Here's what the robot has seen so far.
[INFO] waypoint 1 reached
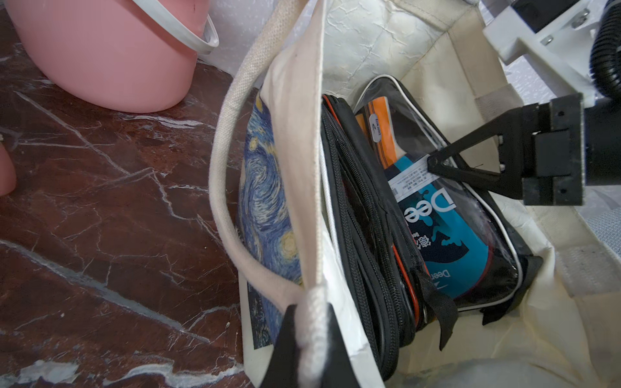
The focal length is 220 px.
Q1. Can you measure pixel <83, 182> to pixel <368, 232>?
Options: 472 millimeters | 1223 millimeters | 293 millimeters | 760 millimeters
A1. 293 millimeters

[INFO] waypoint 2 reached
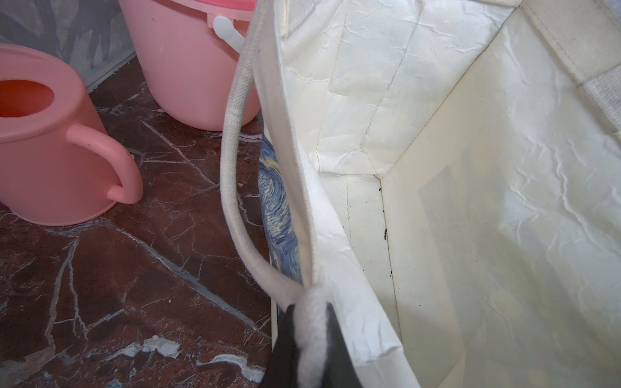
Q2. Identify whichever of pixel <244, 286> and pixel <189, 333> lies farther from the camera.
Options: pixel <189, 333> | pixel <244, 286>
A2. pixel <244, 286>

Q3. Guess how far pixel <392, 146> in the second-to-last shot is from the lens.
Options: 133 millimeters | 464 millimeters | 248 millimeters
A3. 248 millimeters

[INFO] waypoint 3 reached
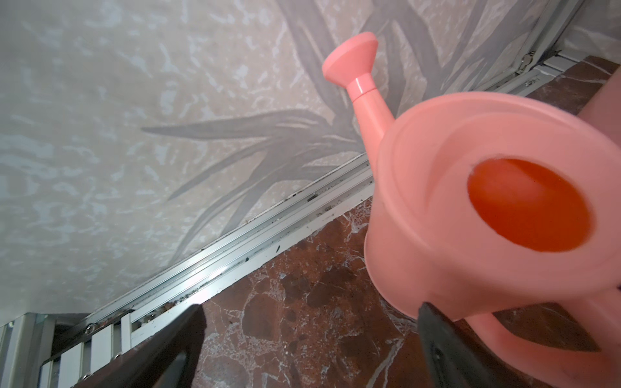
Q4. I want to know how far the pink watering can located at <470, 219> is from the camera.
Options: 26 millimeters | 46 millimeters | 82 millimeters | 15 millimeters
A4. 82 millimeters

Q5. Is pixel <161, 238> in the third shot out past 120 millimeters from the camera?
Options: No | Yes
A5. Yes

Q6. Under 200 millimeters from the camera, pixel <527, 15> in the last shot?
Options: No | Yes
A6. No

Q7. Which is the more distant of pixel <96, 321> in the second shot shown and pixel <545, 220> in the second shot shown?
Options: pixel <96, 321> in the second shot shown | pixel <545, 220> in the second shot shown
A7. pixel <96, 321> in the second shot shown

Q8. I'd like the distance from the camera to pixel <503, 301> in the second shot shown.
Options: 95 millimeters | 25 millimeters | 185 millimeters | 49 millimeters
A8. 185 millimeters

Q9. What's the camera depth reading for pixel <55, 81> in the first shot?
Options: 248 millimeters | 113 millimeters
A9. 248 millimeters

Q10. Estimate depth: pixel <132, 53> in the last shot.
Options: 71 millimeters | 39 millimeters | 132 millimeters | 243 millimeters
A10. 132 millimeters

